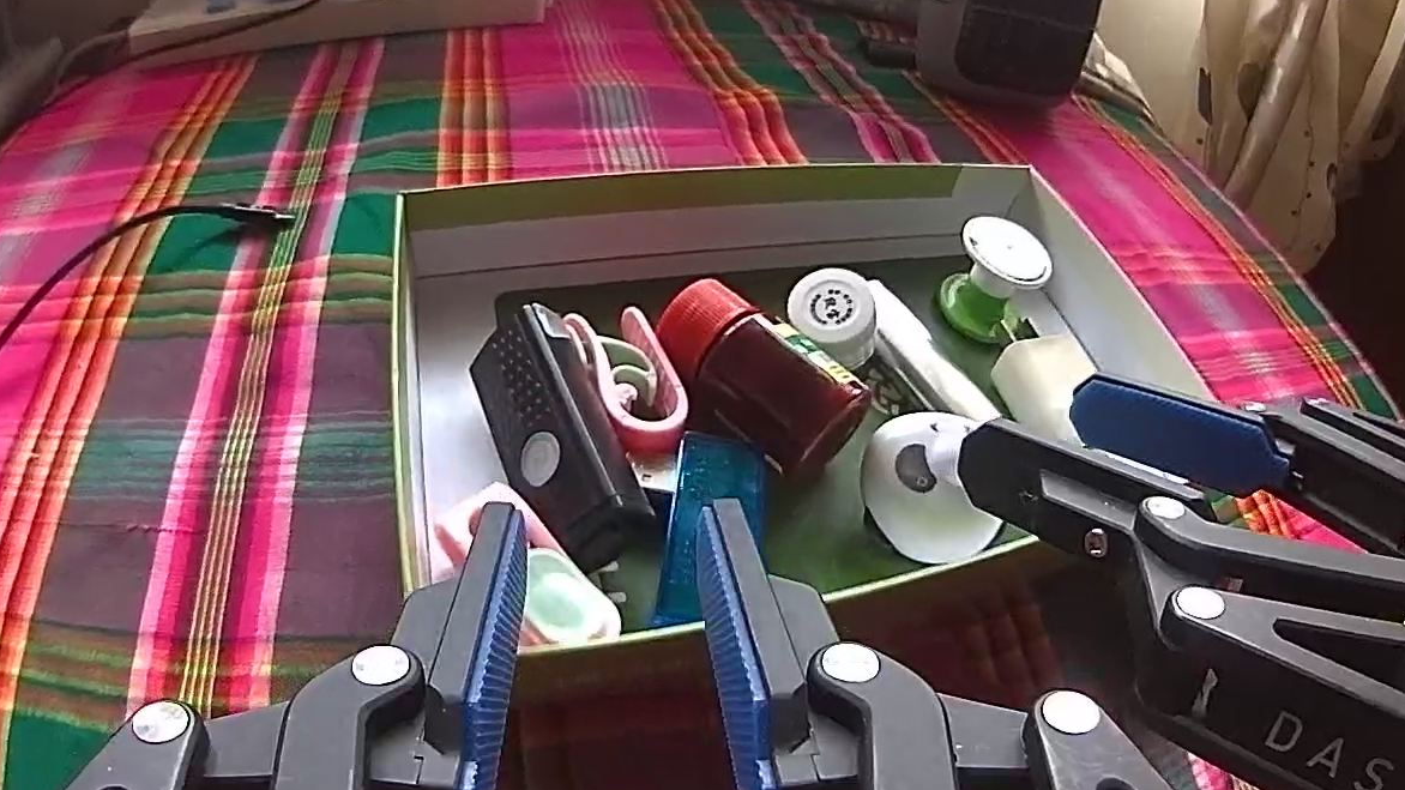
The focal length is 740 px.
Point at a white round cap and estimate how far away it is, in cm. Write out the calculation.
Position in the image: (830, 305)
Edge pixels: (798, 281), (875, 337)
Size in the image = √((875 − 798)² + (337 − 281)²) = 95 px
True size ≈ 2.9 cm
Depth = focal length × true size / size in the image = 740 × 2.9 / 95 = 22.6 cm
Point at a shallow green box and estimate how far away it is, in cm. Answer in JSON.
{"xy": [609, 240], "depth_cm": 24.2}
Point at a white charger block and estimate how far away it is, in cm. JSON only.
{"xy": [1036, 375], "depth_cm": 20.2}
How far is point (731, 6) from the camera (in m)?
0.455
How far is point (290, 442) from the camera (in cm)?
19.3
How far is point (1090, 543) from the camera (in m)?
0.101
